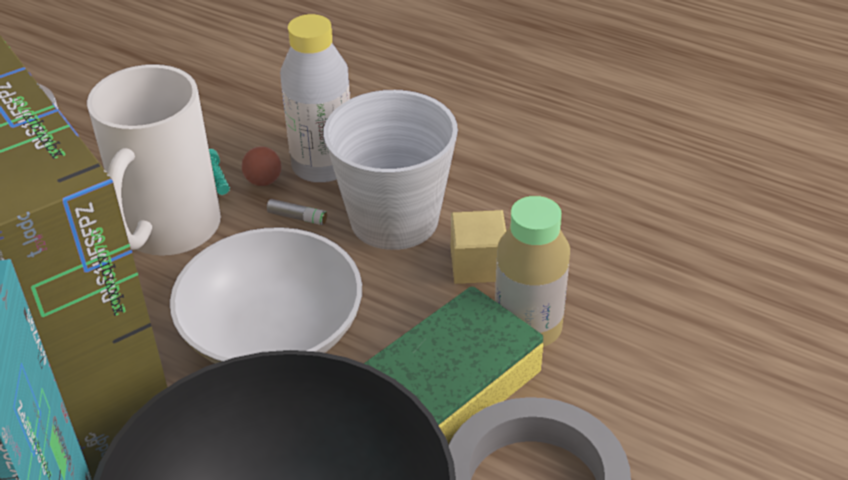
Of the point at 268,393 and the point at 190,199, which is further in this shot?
the point at 190,199

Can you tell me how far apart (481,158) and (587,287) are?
0.16 metres

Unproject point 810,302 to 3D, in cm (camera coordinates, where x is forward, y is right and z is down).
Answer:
(75.8, 26.0, 4.2)

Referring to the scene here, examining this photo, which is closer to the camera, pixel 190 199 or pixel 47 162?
pixel 47 162

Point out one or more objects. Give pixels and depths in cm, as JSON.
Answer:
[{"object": "ball", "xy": [261, 166], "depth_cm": 83.4}]

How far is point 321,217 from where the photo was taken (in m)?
0.81

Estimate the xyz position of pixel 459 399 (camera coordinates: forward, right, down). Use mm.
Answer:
(659, 21, 93)

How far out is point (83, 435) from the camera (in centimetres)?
62.7

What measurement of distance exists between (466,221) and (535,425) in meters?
0.16

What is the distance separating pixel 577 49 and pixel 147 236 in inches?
16.44

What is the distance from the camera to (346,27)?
1.01m

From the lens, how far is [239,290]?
2.508 feet

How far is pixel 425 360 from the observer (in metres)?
0.68

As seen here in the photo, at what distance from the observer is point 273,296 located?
30.07 inches

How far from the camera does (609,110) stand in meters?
0.92

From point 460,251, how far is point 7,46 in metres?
0.31

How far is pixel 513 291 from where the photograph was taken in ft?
2.30

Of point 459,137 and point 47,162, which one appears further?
point 459,137
